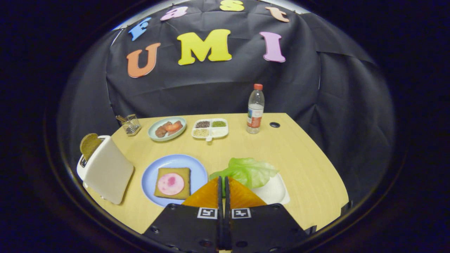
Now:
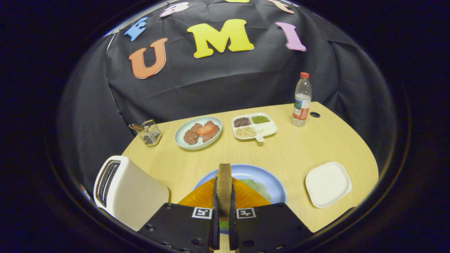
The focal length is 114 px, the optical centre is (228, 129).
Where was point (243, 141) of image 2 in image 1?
[197, 140]
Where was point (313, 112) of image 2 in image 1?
[274, 122]
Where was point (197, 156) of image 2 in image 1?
[160, 146]
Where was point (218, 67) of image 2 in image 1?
[196, 74]
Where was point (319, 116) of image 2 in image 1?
[278, 126]
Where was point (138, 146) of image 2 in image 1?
[121, 134]
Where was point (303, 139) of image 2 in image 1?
[249, 144]
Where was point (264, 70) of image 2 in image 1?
[238, 80]
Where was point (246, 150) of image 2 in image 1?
[197, 146]
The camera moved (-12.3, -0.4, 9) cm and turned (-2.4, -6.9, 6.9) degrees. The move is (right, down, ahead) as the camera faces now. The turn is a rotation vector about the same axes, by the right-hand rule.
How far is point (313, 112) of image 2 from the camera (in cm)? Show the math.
In image 1: (274, 122)
Lens distortion: too large to triangulate
Estimated depth ≈ 45.4 cm
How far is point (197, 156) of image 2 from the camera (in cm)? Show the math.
In image 1: (160, 146)
Lens distortion: too large to triangulate
Estimated depth ≈ 35.9 cm
